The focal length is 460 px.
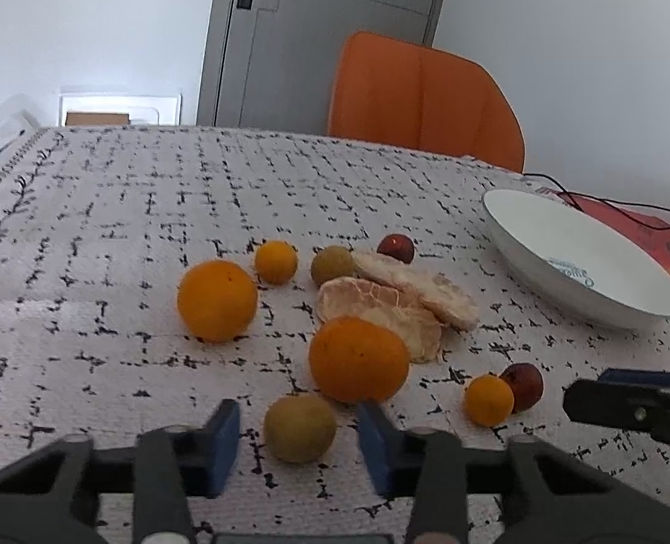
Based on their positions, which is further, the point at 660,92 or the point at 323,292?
the point at 660,92

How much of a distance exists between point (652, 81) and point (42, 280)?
3.999 feet

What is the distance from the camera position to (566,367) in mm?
258

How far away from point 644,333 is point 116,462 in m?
0.400

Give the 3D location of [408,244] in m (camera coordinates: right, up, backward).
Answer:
(0.048, 0.018, -0.304)

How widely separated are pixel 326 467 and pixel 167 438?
9.3 cm

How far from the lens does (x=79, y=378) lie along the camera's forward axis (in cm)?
16.9

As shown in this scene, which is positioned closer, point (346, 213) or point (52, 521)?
point (52, 521)

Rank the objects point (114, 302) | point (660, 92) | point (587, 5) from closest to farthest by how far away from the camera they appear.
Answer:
point (114, 302) < point (660, 92) < point (587, 5)

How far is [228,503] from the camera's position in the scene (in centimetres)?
14.2

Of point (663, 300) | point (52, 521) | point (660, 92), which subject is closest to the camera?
point (52, 521)

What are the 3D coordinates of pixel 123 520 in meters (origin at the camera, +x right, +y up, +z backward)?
(-0.068, -0.081, -0.123)

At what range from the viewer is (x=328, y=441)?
16.4 centimetres

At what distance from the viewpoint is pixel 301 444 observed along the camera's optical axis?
157mm

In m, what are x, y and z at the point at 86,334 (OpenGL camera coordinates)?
(-0.116, -0.028, -0.193)

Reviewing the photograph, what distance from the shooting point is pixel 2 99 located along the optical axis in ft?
4.303

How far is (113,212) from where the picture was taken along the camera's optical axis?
0.293 m

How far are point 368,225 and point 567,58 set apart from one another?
1.143 metres

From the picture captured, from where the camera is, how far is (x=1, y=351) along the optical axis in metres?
0.166

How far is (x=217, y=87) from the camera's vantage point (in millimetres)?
1597

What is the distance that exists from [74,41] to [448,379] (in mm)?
1720

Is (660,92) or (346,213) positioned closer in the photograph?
(346,213)

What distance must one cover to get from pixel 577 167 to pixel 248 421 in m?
1.223
